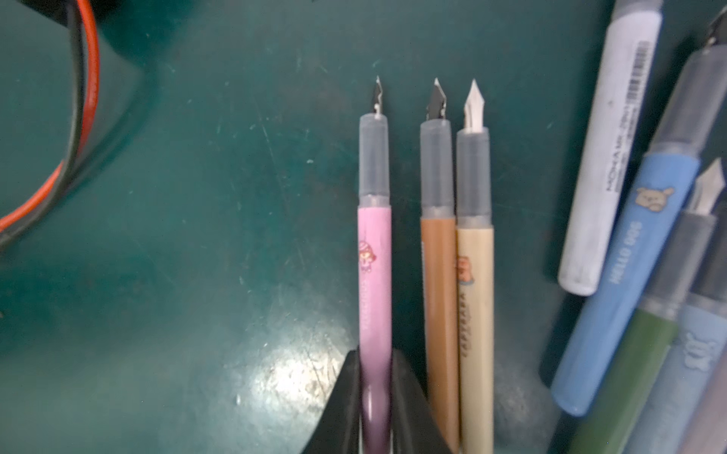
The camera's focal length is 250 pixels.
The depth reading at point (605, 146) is 0.08 m.
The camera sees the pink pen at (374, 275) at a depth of 0.08 m.
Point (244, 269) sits 0.11 m from the camera.
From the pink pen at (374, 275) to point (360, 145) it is 0.04 m.
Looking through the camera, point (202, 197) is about 0.11 m away.
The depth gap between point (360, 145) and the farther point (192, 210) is 0.02 m.
